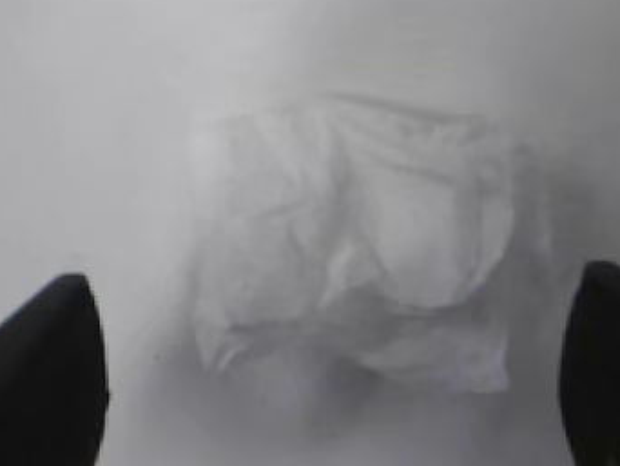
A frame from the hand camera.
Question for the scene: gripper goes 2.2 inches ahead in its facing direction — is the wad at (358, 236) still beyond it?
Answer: no
